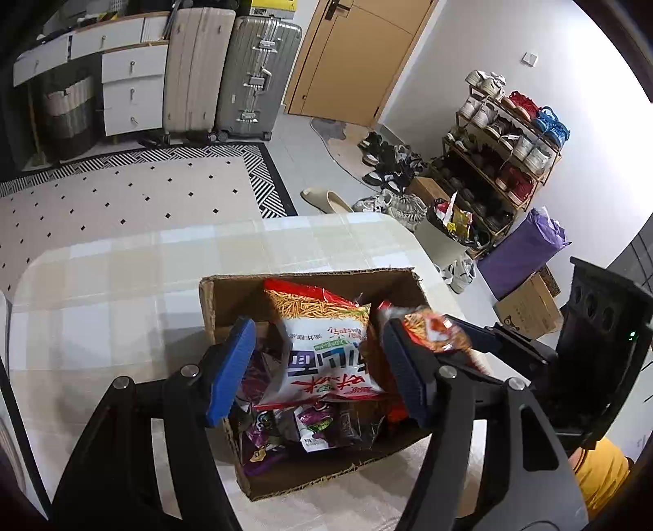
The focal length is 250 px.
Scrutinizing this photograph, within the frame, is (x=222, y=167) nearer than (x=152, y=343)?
No

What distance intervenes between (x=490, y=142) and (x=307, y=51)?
68.68 inches

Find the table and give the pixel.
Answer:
[102,286]

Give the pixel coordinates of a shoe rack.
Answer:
[502, 135]

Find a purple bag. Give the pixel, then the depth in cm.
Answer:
(523, 249), 134.3 cm

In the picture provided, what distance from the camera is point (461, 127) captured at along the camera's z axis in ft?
5.387

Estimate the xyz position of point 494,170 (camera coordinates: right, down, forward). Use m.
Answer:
(1.318, -0.668, 1.479)

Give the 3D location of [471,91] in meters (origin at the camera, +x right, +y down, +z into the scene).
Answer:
(1.246, -1.365, 1.431)

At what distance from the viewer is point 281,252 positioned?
37.2cm

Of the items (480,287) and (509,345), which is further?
(480,287)

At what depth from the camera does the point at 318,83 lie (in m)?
2.017

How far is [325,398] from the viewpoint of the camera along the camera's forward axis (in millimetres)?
146

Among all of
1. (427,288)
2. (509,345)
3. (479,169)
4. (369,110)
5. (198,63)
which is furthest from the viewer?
(369,110)

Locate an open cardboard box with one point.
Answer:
(212,311)

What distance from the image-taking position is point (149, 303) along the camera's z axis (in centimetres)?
26.8

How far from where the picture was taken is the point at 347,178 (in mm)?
1703

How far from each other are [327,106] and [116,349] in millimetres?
2676

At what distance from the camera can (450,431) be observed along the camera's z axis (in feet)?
0.166

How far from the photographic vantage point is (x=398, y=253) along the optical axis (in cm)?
45.0

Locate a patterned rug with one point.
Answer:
(143, 192)

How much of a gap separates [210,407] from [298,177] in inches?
60.73

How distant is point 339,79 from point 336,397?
8.806ft
